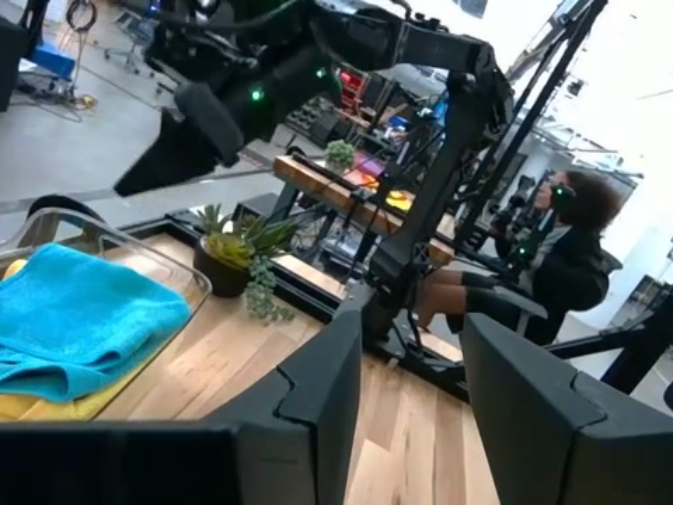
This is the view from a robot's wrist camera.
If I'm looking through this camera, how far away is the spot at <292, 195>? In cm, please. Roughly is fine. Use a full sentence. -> From the viewpoint of this photo, the spot at <292, 195> is 186 centimetres away.
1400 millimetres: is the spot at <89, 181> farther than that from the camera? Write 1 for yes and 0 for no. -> 1
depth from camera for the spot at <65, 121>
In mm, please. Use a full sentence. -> The spot at <65, 121> has a depth from the camera of 3737 millimetres.
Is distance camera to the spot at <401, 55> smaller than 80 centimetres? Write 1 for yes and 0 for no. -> 1
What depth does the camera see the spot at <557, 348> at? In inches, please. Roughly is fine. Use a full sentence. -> The distance between the lens and the spot at <557, 348> is 26 inches.
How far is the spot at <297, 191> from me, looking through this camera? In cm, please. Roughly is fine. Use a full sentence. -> Along the camera's viewing axis, the spot at <297, 191> is 186 centimetres out.
